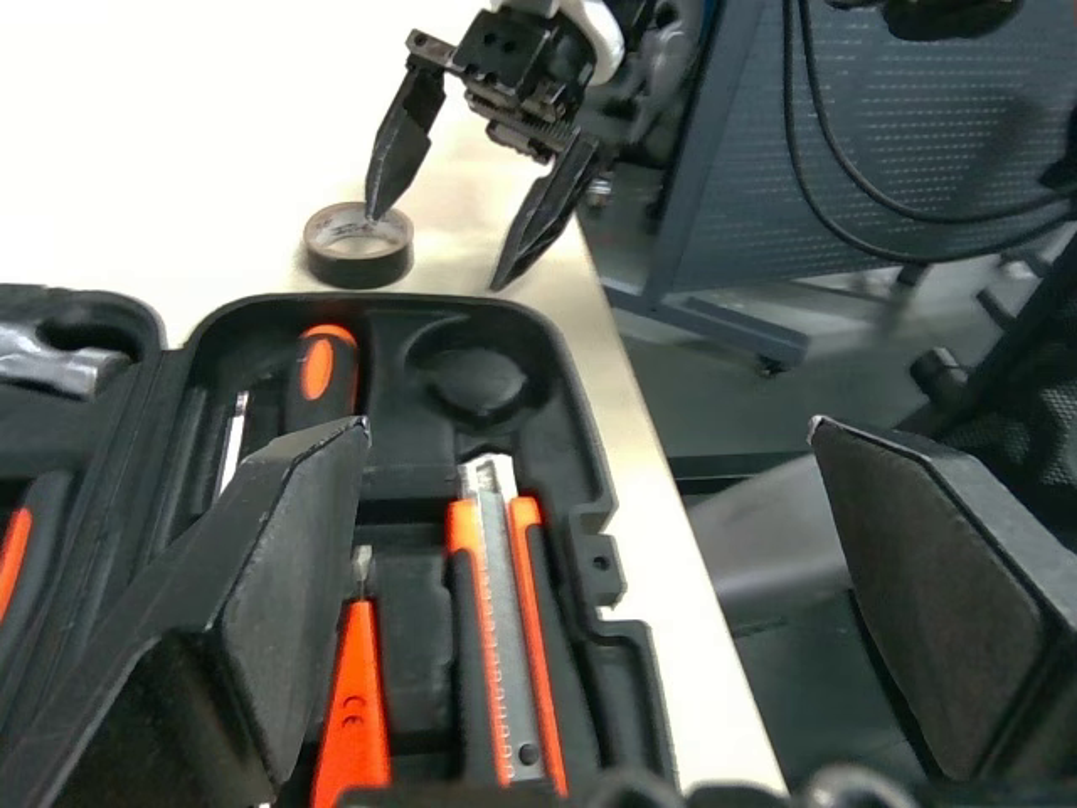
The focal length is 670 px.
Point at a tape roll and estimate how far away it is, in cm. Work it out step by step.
Pixel: (354, 251)
Opposite edges: (305, 245), (411, 245)
Size in the image = 411 - 305 = 106 px
Actual size ≈ 4.7 cm
Distance = focal length * actual size / size in the image = 670 * 4.7 / 106 = 29.7 cm
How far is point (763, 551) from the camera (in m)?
0.42
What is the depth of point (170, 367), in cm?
22.8
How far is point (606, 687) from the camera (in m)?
0.18
